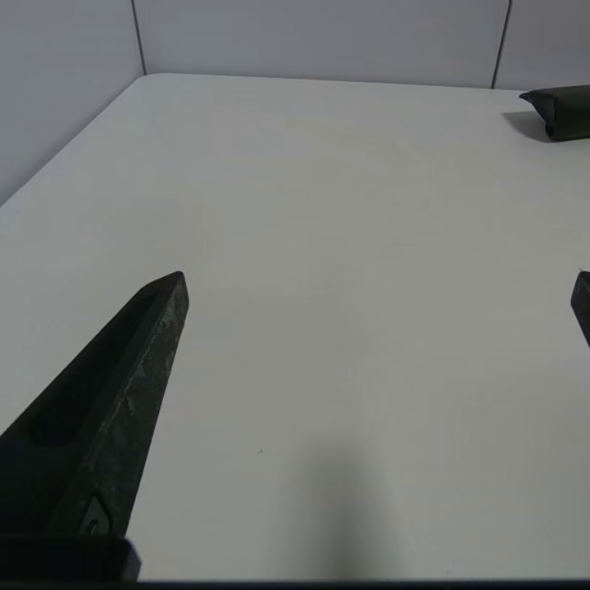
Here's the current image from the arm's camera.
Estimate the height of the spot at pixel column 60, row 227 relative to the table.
It's 0 centimeters up.
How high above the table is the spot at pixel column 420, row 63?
Its height is 2 centimeters.
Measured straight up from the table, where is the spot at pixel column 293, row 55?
Its height is 2 centimeters.
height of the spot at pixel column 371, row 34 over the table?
Its height is 5 centimeters.
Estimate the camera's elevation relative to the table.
The camera is at 19 centimeters.
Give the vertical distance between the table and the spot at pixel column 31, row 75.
Its height is 6 centimeters.
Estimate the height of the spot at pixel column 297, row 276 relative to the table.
Its height is 0 centimeters.
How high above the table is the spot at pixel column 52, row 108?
Its height is 3 centimeters.
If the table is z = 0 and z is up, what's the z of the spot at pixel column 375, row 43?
It's 4 centimeters up.
